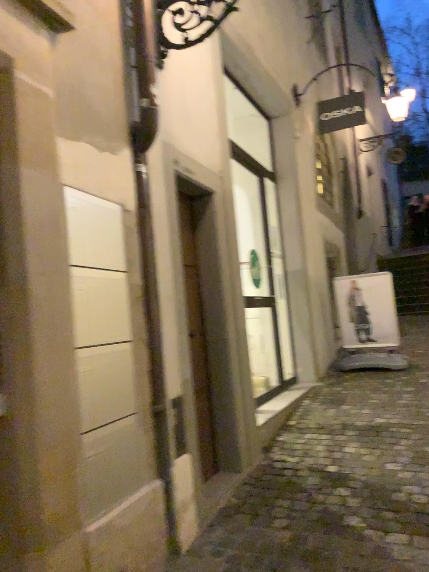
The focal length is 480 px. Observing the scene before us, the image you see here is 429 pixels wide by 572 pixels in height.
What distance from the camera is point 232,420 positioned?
320 cm

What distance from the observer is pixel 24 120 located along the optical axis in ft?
5.48

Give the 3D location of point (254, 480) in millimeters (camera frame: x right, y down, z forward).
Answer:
(261, 1270, 3012)

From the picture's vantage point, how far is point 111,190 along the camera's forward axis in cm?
212

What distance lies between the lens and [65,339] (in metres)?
1.71

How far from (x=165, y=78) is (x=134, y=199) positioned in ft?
2.82

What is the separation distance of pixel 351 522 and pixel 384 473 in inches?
24.3

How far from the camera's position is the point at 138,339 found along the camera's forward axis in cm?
220

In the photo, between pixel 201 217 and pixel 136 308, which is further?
pixel 201 217

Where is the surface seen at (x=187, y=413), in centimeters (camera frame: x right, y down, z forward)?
(-14, 70, 251)

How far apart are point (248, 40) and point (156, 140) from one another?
2.31 m

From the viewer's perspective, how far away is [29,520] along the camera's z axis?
5.10 feet

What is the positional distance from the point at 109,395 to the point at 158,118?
1.48 meters

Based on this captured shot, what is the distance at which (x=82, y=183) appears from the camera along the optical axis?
6.31 ft

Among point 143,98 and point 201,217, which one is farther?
point 201,217

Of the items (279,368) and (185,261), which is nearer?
(185,261)

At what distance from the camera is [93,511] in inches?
69.4

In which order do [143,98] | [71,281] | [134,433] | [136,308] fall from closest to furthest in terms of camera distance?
[71,281] → [134,433] → [136,308] → [143,98]

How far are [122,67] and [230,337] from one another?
6.00 ft

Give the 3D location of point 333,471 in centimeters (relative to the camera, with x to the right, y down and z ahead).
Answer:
(75, 121, 299)

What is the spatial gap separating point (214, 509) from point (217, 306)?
1287 millimetres

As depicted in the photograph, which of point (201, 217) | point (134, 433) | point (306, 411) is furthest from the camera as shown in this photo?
point (306, 411)

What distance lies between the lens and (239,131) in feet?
15.7
